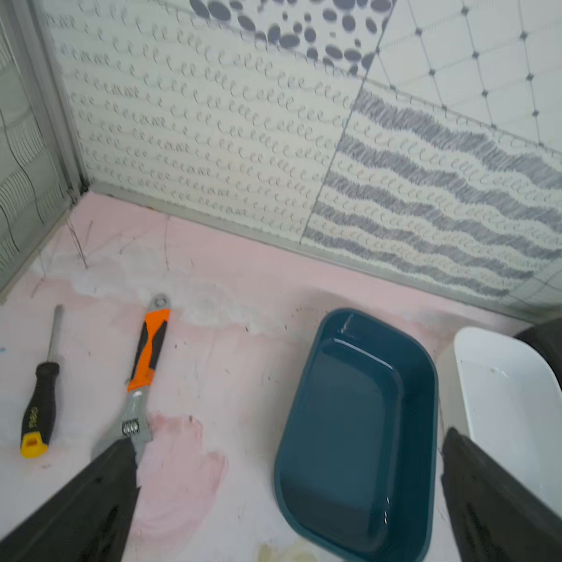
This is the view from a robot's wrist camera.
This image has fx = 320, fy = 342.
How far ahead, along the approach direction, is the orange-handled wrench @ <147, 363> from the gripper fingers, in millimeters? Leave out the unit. 230
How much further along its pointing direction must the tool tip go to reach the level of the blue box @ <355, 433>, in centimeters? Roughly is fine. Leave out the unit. 21
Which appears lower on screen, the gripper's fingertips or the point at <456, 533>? the point at <456, 533>
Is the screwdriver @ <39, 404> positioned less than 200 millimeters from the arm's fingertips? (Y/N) N
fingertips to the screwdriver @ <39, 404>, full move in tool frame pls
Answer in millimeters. 252 left, 164 down, 169 forward
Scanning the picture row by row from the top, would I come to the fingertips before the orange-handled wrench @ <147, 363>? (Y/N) N
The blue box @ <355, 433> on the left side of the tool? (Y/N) N
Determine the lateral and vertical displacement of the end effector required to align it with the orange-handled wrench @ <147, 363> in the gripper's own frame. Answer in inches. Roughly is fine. 7 left, 7 down
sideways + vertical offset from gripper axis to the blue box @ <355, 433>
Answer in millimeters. 81 right, 257 down
